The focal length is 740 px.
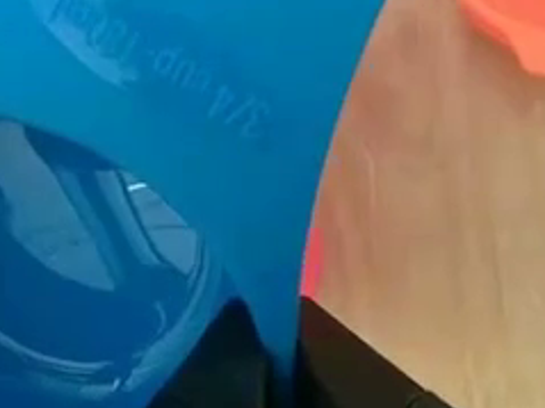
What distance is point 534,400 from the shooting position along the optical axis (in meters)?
0.203

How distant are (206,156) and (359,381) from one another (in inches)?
1.19

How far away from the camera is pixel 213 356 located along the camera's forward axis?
0.082 meters

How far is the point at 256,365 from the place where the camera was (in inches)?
3.17

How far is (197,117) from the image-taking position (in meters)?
0.085

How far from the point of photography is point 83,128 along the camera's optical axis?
0.083 m

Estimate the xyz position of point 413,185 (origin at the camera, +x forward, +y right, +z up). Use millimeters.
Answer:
(212, 39, 5)

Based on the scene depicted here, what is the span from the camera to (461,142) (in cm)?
20.9

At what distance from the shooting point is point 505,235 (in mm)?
206

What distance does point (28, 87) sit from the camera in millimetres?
82

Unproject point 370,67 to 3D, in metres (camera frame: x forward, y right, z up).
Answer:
(0.215, 0.027, 0.039)

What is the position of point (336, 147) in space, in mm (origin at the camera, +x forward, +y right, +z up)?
(217, 18, 17)

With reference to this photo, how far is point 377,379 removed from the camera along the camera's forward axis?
0.077m
